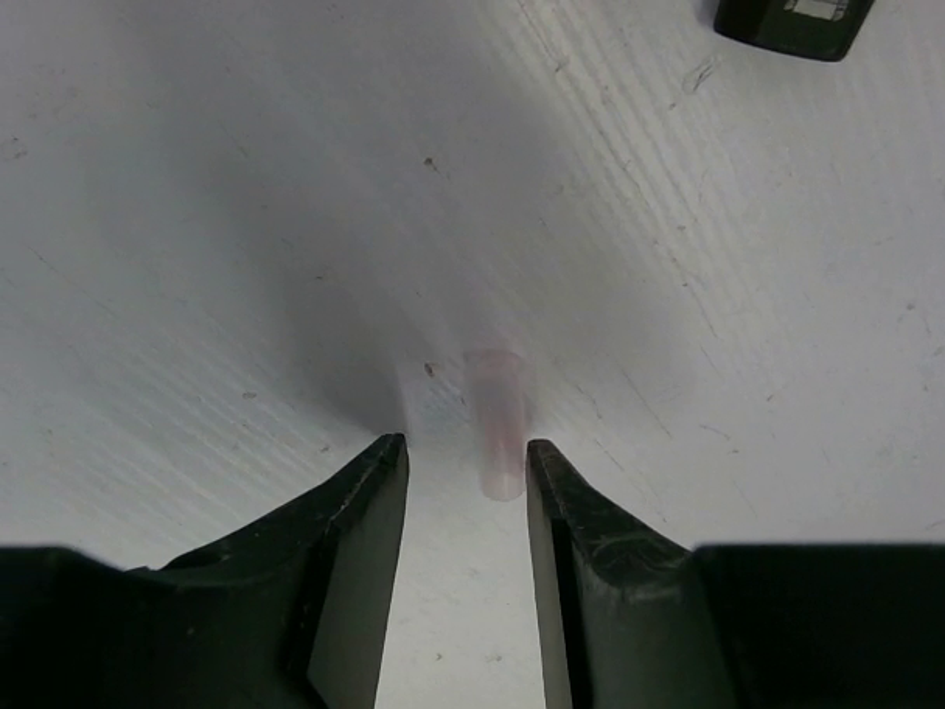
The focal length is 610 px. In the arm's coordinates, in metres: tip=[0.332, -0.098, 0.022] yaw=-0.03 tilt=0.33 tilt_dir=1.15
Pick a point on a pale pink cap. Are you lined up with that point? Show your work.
Pale pink cap: at (498, 419)
Going straight down, the gripper lands at: (461, 431)
Offset right in the image: about 0.009 m
Offset up in the image: about 0.003 m
Image right, in the arm's axes = (cos(yaw), sin(yaw)) = (cos(-0.03), sin(-0.03)) = (1.000, -0.030)
Image up, in the arm's axes = (-sin(yaw), cos(yaw)) = (0.030, 1.000)
Move = offset right * image right + offset up * image up = 0.009 * (1.000, -0.030) + 0.003 * (0.030, 1.000) = (0.009, 0.003) m
New position = tip + move = (0.332, -0.098) + (0.009, 0.003) = (0.341, -0.095) m
Distance to move = sqrt(0.009^2 + 0.003^2) = 0.009 m
Lined up (within 0.02 m)? 0.009 < 0.02, so yes
